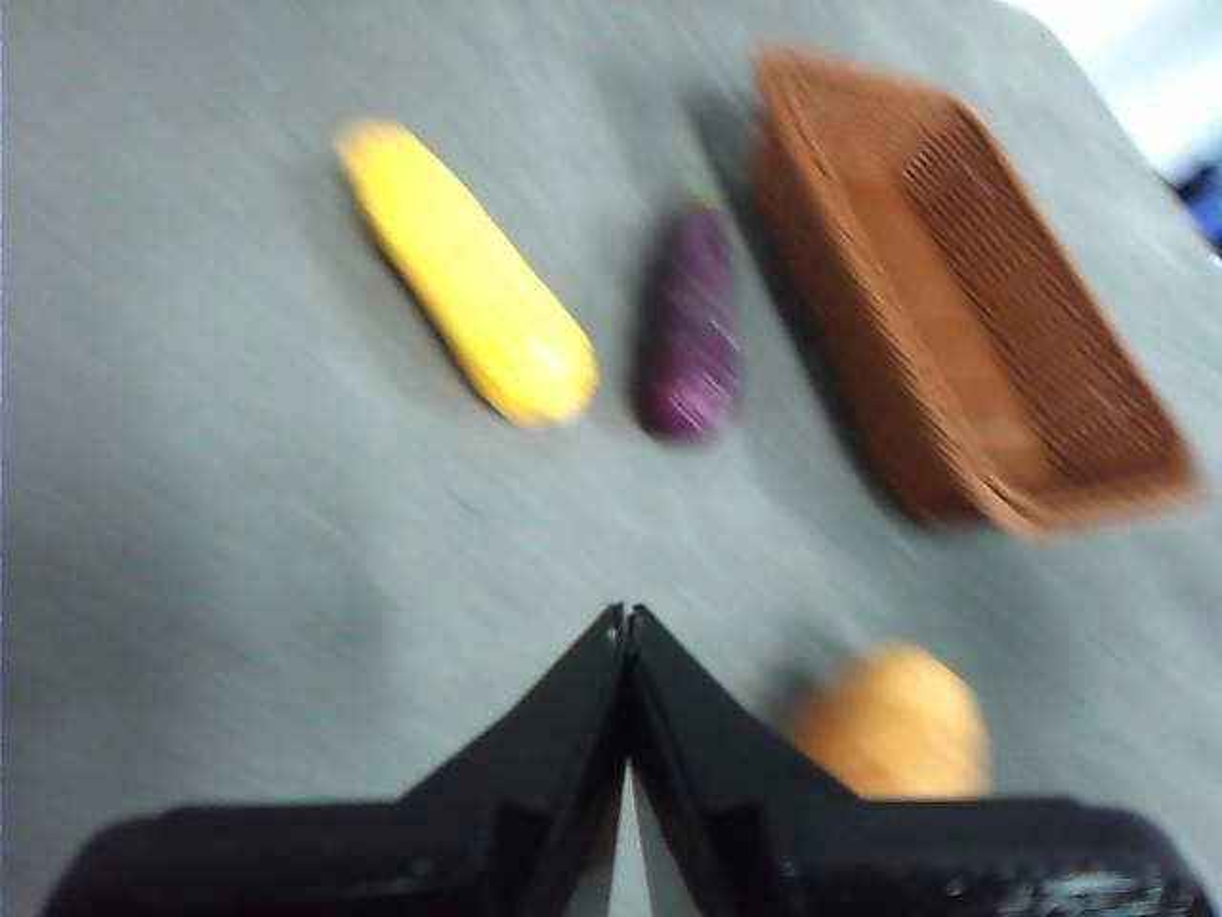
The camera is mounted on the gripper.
<question>Not the length, the width: how wide is the yellow vegetable located at (x=520, y=348) in cm? Leave out the unit.</question>
<answer>4.2</answer>
<question>distance camera the yellow vegetable located at (x=520, y=348)
Answer in cm. Leave out the unit.</question>
<answer>30.7</answer>
<question>What's the spatial distance between the yellow vegetable located at (x=520, y=348) and the dark purple eggplant located at (x=690, y=373) in cm? Leave out the unit.</question>
<answer>7.5</answer>
